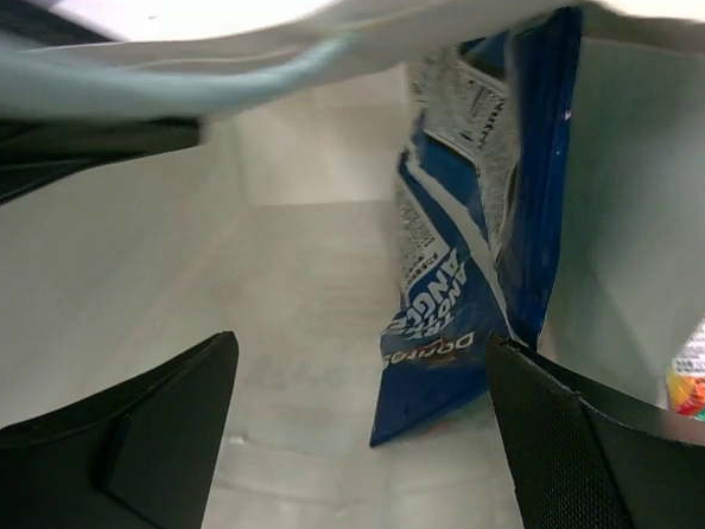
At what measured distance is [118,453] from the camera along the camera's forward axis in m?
0.079

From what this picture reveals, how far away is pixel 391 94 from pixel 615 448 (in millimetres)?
334

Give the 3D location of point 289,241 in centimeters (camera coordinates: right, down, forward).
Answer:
(-5.0, -1.8, 37.3)

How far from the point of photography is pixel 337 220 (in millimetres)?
365

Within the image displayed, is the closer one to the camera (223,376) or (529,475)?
(529,475)

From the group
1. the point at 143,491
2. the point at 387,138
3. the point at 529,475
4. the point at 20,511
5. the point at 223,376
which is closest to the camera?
the point at 20,511

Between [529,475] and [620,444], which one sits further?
[529,475]

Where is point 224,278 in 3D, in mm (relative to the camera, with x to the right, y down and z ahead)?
(-104, 11, 382)

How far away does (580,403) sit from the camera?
0.084 metres

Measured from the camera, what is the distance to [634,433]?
6.6cm

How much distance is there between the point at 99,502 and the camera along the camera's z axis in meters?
0.073

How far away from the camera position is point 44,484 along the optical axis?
0.200ft

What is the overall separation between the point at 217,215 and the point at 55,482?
34.0 cm

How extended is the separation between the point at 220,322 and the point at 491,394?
28.1 centimetres

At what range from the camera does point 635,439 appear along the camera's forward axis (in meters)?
0.066

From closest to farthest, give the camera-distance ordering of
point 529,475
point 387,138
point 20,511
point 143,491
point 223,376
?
point 20,511 → point 143,491 → point 529,475 → point 223,376 → point 387,138

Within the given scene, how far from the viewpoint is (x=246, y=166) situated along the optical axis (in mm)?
387

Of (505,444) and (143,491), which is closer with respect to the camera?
(143,491)

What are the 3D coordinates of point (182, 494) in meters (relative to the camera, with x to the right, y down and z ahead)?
(-0.039, 0.052, 0.105)

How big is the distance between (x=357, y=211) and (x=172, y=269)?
163 mm

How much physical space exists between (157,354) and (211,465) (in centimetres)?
28.9

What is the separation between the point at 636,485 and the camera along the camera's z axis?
0.065 m
